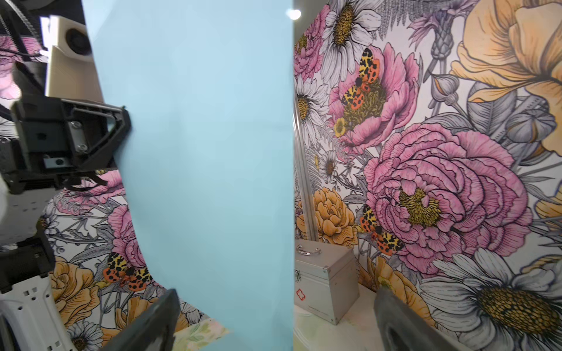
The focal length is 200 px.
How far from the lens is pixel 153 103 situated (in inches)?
6.10

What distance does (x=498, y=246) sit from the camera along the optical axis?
374mm

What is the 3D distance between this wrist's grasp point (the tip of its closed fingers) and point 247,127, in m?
0.080

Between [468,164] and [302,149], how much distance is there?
0.593 metres

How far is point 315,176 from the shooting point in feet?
2.838

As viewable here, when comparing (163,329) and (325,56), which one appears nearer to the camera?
(163,329)

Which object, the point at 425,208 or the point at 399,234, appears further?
the point at 399,234

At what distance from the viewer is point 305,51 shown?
0.791m

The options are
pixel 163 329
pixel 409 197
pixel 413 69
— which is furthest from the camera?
pixel 409 197

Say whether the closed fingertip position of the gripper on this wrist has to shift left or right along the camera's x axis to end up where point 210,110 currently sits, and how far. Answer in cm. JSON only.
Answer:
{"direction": "left", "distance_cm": 4.0}

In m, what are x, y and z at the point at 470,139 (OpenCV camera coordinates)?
(0.383, -0.080, 0.386)

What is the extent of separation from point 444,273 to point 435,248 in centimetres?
5.4

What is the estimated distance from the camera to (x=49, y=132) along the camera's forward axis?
0.615 ft

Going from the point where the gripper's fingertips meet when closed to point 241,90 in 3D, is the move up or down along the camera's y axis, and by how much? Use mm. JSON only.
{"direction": "up", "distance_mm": 94}

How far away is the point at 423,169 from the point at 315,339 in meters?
0.489

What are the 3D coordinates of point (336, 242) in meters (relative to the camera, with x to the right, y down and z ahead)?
(0.250, 0.229, 0.816)

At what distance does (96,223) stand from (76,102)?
59.2 centimetres

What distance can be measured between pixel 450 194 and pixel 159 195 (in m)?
0.548

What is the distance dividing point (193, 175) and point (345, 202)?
0.665m

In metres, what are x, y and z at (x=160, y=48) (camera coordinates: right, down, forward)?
(-0.079, -0.086, 0.135)

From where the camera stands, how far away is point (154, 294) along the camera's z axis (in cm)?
68.1

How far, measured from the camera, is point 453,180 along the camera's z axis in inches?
16.55

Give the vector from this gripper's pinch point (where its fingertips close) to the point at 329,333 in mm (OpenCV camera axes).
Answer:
(144, 330, 439)

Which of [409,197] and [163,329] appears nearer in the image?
[163,329]

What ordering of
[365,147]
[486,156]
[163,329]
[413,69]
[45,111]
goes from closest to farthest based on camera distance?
1. [163,329]
2. [45,111]
3. [486,156]
4. [413,69]
5. [365,147]

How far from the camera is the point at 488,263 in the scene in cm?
39.1

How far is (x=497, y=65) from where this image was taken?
0.340 meters
